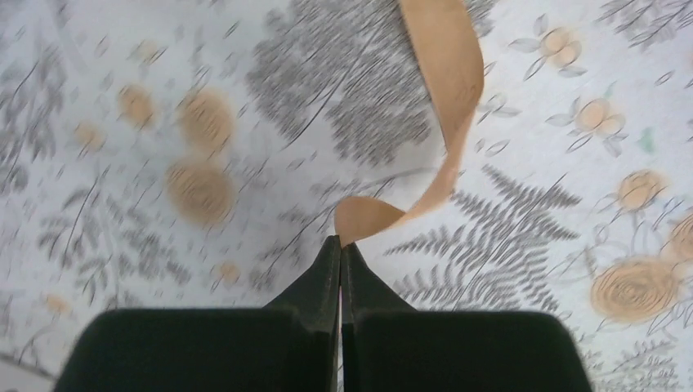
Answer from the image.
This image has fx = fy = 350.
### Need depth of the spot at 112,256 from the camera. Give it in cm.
22.2 cm

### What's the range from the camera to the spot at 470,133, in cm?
16.4 cm

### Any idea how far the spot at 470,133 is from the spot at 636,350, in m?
0.158 m

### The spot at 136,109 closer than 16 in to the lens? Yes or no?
yes

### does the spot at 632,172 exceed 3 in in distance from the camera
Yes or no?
yes

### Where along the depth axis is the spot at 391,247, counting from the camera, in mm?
192 mm

